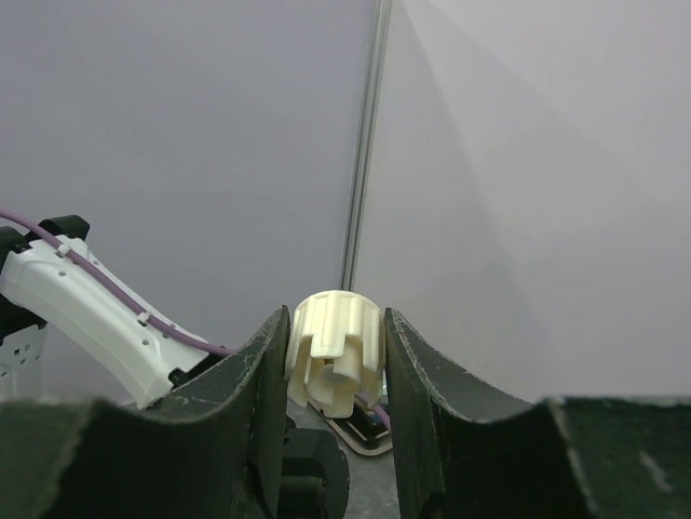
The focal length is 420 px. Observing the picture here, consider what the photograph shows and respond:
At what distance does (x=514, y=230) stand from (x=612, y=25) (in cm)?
34.9

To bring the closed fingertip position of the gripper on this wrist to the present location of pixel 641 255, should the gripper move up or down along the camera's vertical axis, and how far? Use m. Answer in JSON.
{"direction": "up", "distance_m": 0.028}

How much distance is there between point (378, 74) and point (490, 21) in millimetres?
301

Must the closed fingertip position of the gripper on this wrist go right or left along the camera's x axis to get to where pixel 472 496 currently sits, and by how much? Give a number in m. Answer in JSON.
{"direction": "right", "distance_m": 0.020}

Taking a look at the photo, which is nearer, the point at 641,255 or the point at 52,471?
the point at 52,471

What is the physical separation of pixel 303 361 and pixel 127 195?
0.77m

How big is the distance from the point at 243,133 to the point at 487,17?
518 mm

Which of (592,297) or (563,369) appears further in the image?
(563,369)

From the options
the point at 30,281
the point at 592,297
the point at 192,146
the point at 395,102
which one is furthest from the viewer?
the point at 395,102

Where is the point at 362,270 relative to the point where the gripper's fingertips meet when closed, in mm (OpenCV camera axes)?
(52, 7, 997)

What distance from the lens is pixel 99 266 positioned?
384 mm

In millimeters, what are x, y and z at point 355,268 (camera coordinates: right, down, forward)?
(34, 22, 1163)

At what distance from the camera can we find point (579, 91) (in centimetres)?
67.4

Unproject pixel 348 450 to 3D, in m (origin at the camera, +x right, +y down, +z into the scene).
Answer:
(0.009, 0.346, 0.768)

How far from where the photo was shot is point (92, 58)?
2.210 ft

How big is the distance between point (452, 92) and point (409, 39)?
0.17 m

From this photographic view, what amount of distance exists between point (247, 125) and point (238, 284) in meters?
0.35

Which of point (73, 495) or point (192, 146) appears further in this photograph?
point (192, 146)

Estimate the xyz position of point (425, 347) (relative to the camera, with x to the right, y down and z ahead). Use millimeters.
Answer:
(21, 22, 107)

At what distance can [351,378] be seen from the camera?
4.66 inches

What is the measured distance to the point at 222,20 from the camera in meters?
0.78

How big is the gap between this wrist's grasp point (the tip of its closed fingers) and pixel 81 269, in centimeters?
31.7

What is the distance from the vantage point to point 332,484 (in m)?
0.33

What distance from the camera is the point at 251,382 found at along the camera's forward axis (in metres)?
0.09

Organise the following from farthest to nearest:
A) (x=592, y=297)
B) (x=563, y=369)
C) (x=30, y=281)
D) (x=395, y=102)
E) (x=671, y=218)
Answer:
(x=395, y=102) → (x=563, y=369) → (x=592, y=297) → (x=671, y=218) → (x=30, y=281)

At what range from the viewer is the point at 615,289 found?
669 mm

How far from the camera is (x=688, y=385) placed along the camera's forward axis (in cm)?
61.1
